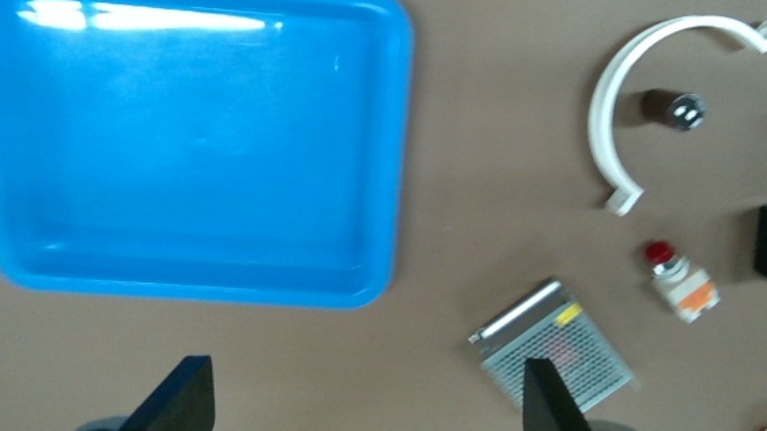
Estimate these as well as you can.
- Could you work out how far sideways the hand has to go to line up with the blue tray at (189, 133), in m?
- Looks like 0.166m left.
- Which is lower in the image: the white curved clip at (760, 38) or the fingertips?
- In the image, the fingertips appear lower than the white curved clip at (760, 38).
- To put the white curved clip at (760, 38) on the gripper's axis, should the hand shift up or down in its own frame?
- Move up.
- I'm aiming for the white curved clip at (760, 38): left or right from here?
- Confirmed: right.
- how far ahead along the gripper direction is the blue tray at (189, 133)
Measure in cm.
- Looks like 28.1cm.
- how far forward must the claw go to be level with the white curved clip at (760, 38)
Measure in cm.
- Around 26.6cm to go.
